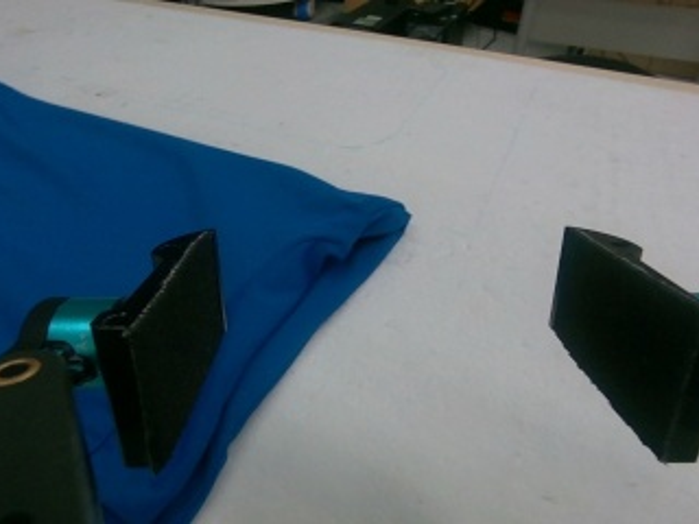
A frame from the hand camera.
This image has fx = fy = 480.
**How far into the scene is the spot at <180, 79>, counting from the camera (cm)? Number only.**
38.4

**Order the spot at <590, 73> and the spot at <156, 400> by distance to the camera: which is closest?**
spot at <156, 400>

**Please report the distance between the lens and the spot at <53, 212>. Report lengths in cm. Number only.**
24.6

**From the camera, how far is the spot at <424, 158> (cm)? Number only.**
29.3

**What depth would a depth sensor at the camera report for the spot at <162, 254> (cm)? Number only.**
9.5

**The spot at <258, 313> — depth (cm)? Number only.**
18.4

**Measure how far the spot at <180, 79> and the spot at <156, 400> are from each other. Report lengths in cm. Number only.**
36.8

